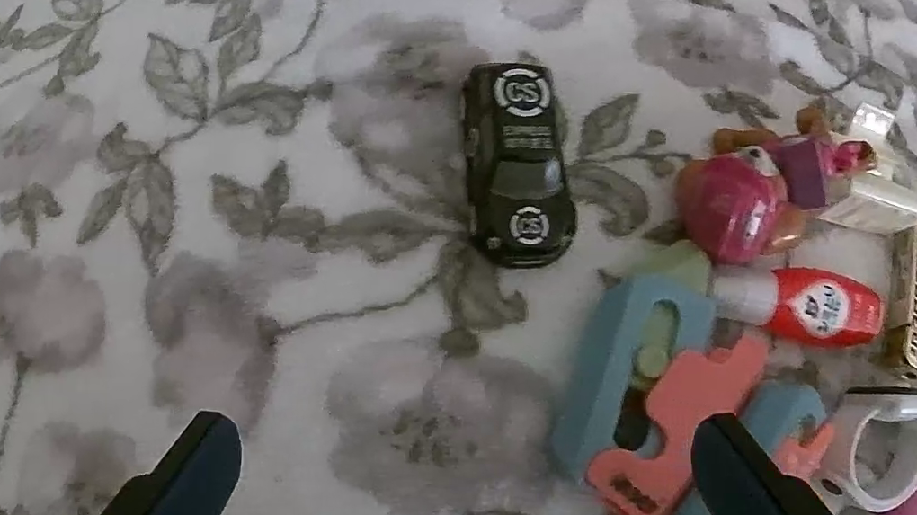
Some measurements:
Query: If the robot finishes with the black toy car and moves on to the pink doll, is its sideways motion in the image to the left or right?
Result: right
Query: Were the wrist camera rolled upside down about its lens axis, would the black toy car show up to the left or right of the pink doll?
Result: right
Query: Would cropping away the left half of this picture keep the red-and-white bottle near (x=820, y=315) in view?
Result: yes
